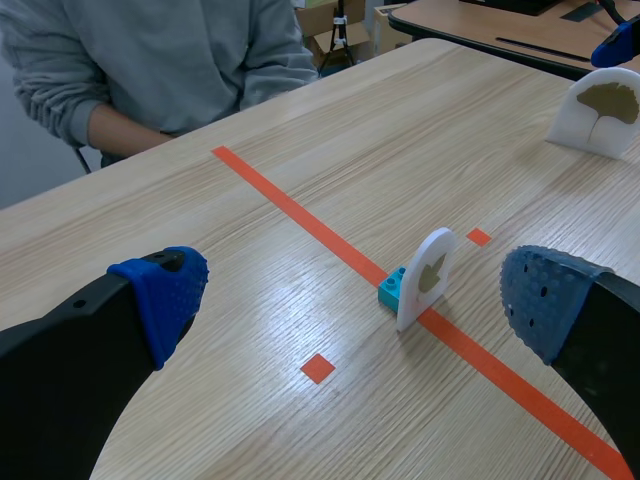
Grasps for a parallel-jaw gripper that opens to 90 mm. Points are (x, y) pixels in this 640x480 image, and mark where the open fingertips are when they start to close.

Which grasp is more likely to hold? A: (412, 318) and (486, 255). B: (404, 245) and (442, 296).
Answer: B

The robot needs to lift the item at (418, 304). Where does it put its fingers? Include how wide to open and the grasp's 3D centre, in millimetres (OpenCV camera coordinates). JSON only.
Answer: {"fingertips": [[382, 292], [469, 243]], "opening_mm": 90, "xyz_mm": [82, 14, 307]}

